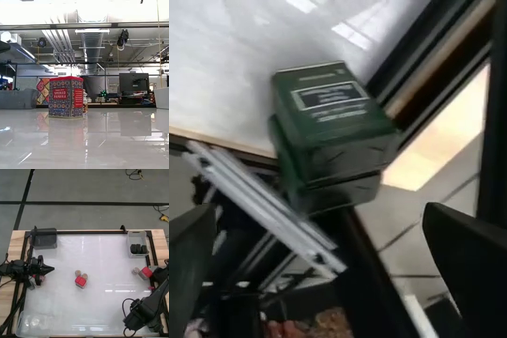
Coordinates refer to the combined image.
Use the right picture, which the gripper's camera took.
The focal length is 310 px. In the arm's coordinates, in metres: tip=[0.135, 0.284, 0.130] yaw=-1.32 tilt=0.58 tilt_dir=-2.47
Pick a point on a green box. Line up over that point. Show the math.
Green box: at (330, 123)
Going straight down, the gripper lands at: (255, 23)
Error right in the picture ≈ 0.033 m
Error up in the picture ≈ -0.038 m
Picture right, in the arm's axes = (cos(yaw), sin(yaw)) = (cos(-1.32), sin(-1.32)) = (0.248, -0.969)
Picture up, in the arm's axes = (-sin(yaw), cos(yaw)) = (0.969, 0.248)
Move = error right · picture right + error up · picture up = 0.033 · (0.248, -0.969) + (-0.038) · (0.969, 0.248) = (-0.029, -0.041) m
New position = tip + move = (0.135, 0.284) + (-0.029, -0.041) = (0.106, 0.243) m
Length of the move = √((-0.029)² + (-0.041)²) = 0.050 m
Already lined up (within 0.02 m)? 0.050 ≥ 0.02, so no
